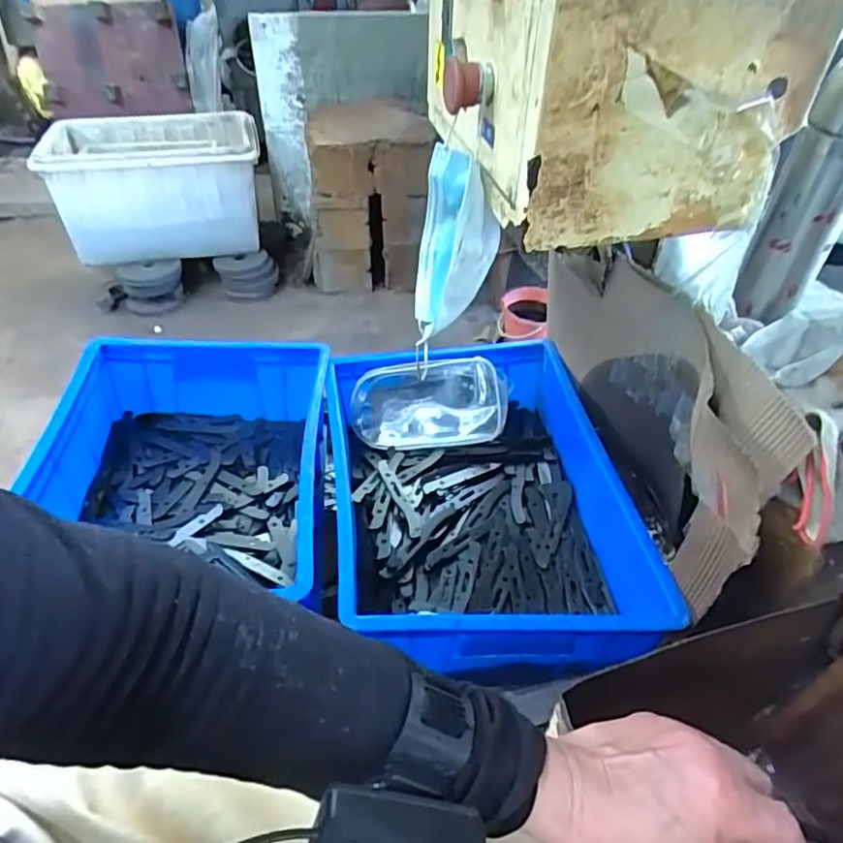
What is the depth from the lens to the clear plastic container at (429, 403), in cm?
80.1
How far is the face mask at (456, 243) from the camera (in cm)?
54.2
